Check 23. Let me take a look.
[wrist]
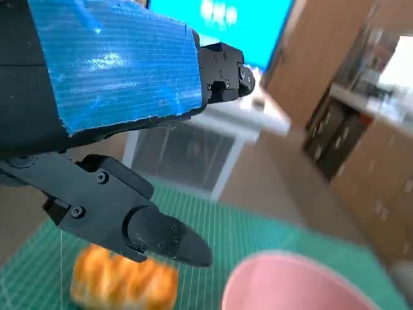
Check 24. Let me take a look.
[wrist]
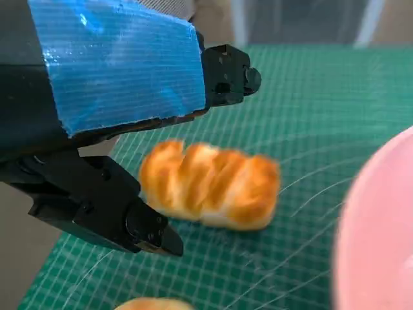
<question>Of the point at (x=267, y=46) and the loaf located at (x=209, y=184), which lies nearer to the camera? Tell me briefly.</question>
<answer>The loaf located at (x=209, y=184) is nearer.</answer>
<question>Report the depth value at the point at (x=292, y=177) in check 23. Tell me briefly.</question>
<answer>About 2.21 m.</answer>
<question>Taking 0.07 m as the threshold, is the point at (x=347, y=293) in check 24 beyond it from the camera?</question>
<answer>yes</answer>
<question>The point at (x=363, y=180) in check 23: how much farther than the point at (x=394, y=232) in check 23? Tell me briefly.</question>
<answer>0.36 m, approximately.</answer>
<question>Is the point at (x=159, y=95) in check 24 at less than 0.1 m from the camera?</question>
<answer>yes</answer>
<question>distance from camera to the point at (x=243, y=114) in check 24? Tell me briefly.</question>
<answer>About 0.27 m from the camera.</answer>
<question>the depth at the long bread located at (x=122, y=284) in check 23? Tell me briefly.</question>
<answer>Somewhere near 0.24 m.</answer>
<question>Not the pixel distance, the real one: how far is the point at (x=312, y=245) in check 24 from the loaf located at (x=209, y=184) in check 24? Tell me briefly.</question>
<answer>~0.09 m</answer>
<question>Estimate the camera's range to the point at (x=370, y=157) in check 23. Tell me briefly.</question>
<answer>Its depth is about 2.00 m.</answer>
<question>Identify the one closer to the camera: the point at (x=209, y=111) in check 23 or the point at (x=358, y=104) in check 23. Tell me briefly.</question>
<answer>That's the point at (x=209, y=111) in check 23.</answer>
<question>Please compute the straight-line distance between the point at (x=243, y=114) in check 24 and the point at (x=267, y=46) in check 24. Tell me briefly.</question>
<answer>Around 0.13 m, point to point.</answer>
